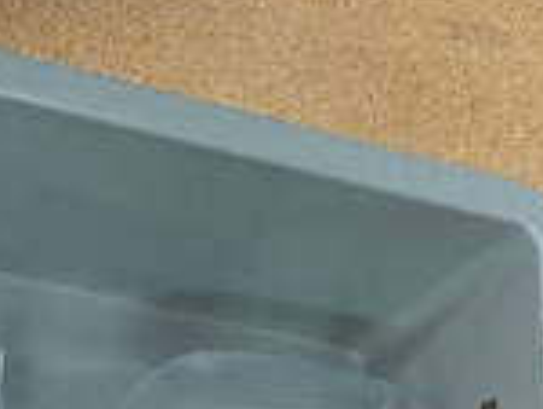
> How far does the camera sit from the surface at [142, 273] (meters)? No need to be exact. Return JSON.
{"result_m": 0.41}
> Determine whether the surface at [142, 139] or the surface at [280, 95] is closer to the camera. Return JSON.
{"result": "surface at [142, 139]"}
> So how far away from us is the surface at [132, 200] in this picture (meters)? No need to be exact. Return JSON.
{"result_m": 0.37}
> How far from the camera would you say the surface at [171, 81] is (meters)? No need to be exact. Return JSON.
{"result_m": 0.54}
